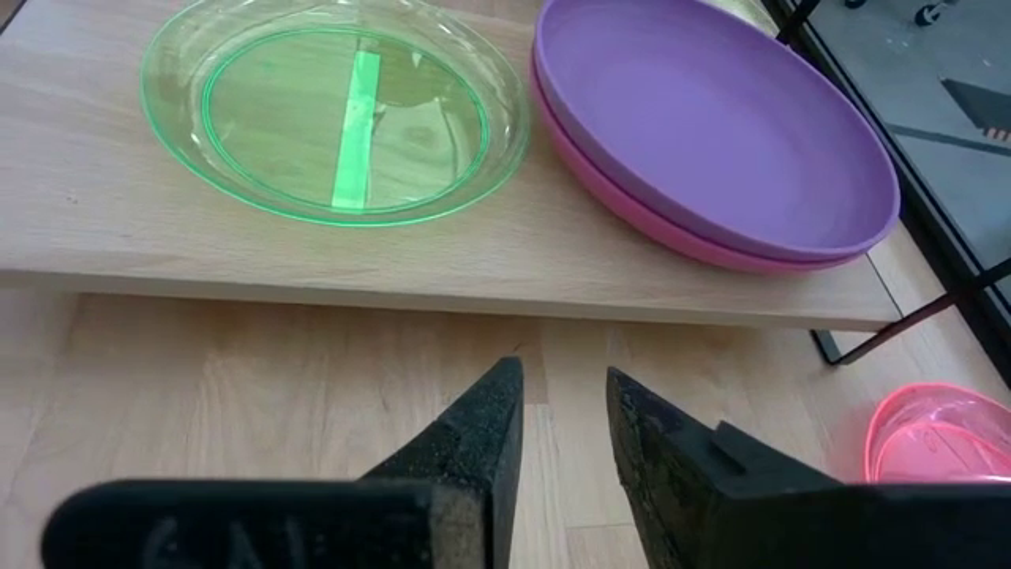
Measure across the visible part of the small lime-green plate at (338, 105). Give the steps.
True size ≈ 16.1 cm
Edge pixels: (146, 113), (528, 113)
Size in the image = 528 - 146 = 382 px
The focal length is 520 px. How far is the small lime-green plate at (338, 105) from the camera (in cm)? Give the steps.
Distance = focal length × true size / size in the image = 520 × 16.1 / 382 = 21.9 cm
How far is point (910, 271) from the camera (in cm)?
34.4
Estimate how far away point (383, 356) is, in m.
0.216
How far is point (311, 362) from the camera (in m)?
0.206
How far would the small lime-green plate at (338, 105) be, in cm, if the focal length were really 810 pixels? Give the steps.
Distance = focal length × true size / size in the image = 810 × 16.1 / 382 = 34.1 cm
